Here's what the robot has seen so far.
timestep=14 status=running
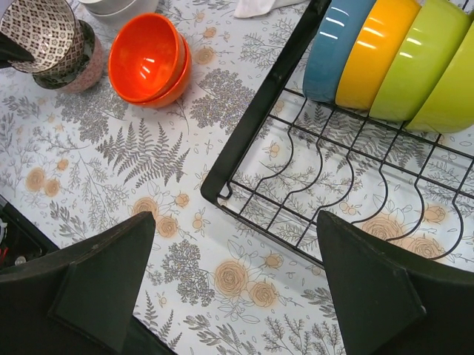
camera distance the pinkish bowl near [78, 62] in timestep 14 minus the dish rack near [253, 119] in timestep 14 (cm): 9
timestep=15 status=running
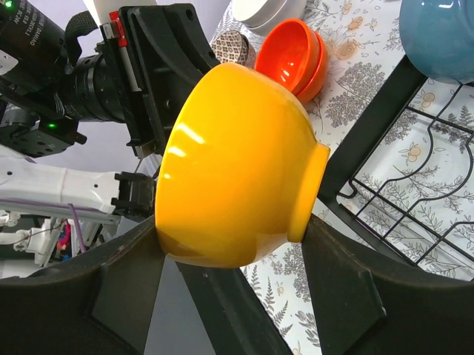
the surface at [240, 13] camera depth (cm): 46
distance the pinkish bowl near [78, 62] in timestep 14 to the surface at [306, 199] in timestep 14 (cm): 36
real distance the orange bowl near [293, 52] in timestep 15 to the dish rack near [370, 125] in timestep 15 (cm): 18
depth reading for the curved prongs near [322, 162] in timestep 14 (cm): 32
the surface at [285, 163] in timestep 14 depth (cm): 35
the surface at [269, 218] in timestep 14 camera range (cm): 34
